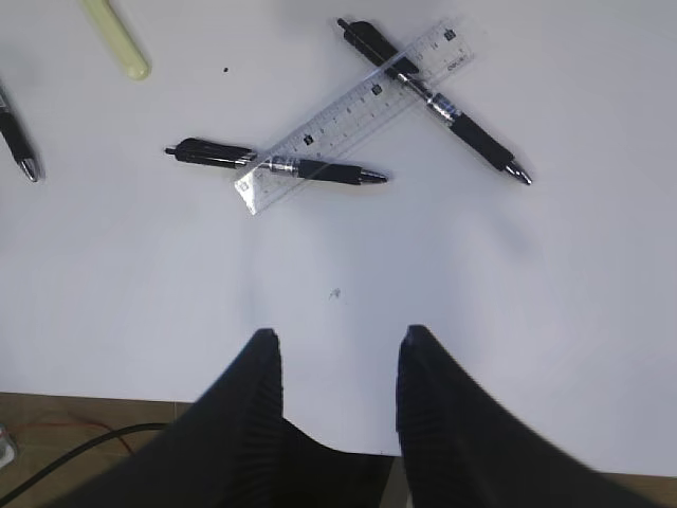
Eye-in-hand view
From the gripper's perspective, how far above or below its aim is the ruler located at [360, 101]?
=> 2 centimetres up
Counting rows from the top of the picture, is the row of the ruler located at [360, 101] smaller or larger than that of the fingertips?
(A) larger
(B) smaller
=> B
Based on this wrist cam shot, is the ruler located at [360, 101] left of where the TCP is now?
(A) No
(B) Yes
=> A
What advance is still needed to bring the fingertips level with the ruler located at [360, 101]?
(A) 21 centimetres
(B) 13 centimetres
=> A
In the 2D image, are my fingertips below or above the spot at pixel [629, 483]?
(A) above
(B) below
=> A
